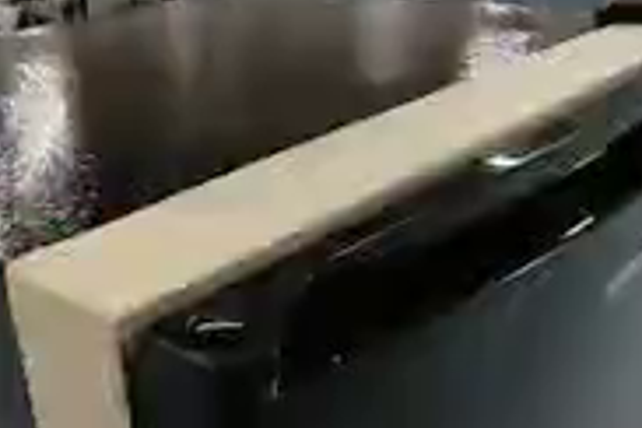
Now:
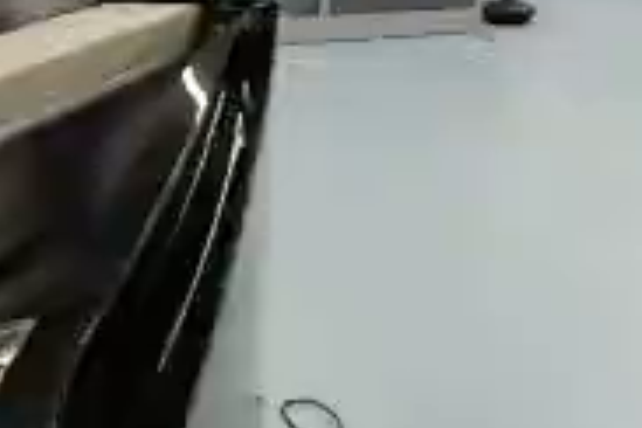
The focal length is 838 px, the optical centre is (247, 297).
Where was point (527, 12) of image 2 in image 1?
out of view
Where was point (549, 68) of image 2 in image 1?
out of view
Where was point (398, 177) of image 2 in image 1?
out of view
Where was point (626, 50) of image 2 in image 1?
out of view
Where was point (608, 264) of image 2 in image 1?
out of view
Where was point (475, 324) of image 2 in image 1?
out of view
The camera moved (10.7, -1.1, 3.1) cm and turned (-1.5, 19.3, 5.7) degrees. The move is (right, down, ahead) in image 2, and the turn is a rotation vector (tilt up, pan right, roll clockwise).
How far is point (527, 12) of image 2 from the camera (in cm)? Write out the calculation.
Same point in image 1: out of view, so can't triangulate
Depth by eye ≈ 443.3 cm
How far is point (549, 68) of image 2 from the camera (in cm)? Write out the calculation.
Same point in image 1: out of view, so can't triangulate
Depth by eye ≈ 368.3 cm
